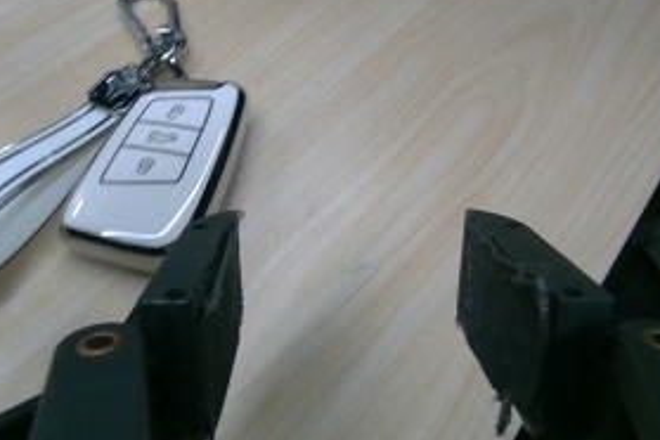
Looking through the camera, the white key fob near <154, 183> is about 146 millimeters away.
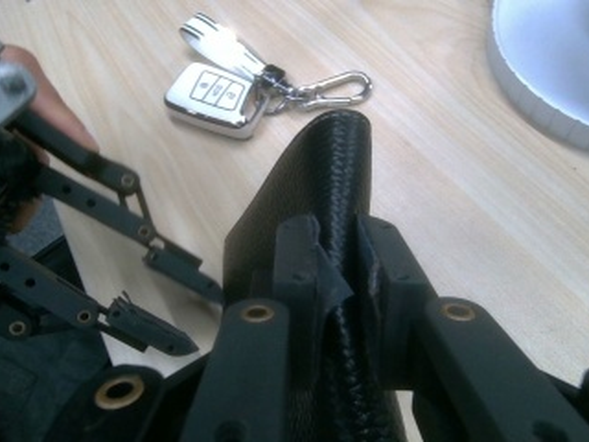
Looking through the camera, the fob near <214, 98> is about 238 millimeters away.
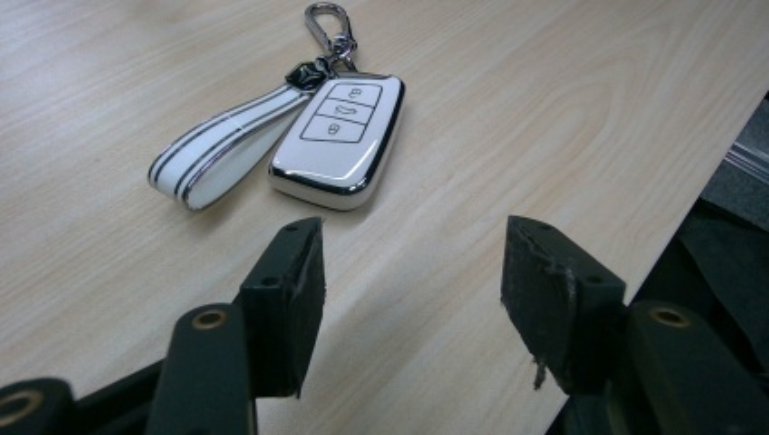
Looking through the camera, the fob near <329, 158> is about 145 millimeters away.
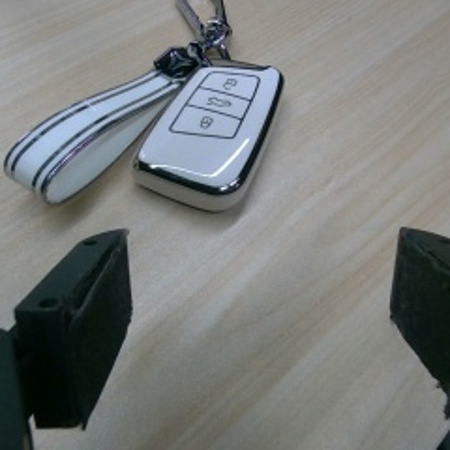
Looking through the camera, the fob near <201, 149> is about 139 millimeters away.
